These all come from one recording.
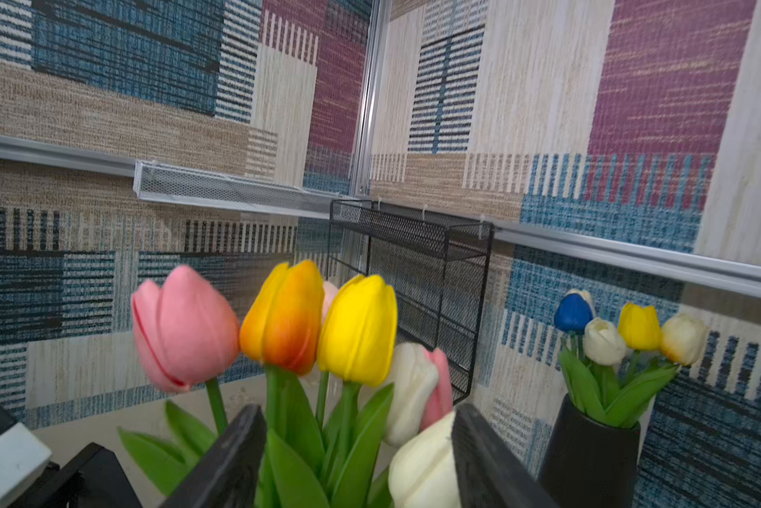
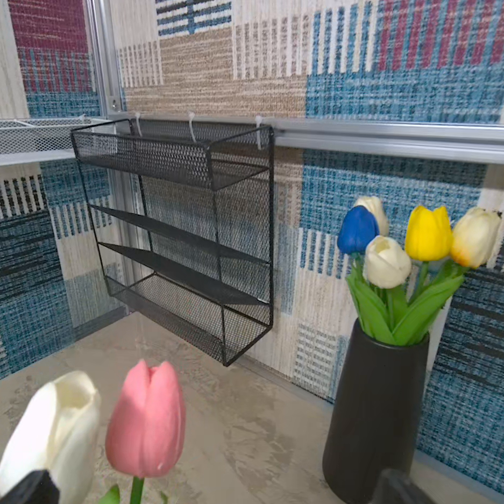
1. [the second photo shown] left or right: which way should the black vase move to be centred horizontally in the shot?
Left.
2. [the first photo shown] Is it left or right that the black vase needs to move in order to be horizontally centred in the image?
Left.
